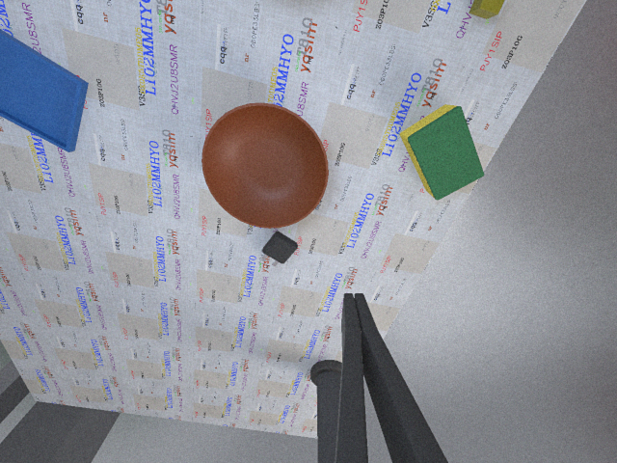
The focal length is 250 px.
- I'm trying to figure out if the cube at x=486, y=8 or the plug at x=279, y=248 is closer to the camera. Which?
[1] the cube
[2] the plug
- [1]
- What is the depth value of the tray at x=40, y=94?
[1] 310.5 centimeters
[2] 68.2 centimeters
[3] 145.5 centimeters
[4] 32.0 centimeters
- [4]
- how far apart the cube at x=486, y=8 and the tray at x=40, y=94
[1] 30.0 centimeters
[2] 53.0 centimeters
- [2]
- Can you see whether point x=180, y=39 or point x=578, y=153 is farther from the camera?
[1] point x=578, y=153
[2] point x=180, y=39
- [1]
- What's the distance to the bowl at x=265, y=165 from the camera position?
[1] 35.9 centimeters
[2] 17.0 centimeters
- [1]
